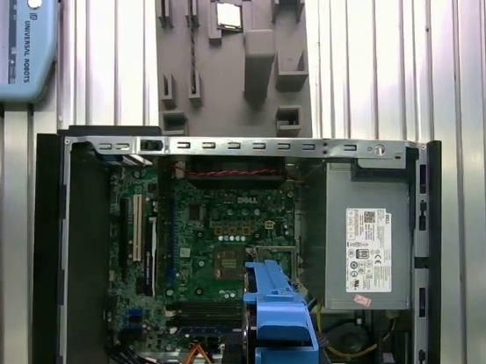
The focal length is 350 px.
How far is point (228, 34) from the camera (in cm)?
47.6
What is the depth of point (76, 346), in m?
0.34
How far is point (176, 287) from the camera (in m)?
0.46
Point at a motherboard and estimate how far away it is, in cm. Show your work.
Location: (184, 237)
Edges: (110, 259), (297, 264)
Span in pixels = √((297 - 110)² + (264 - 259)²) = 187 px
Real span ≈ 24.3 cm
Depth = focal length · real span / span in pixels = 350 · 24.3 / 187 = 45.5 cm
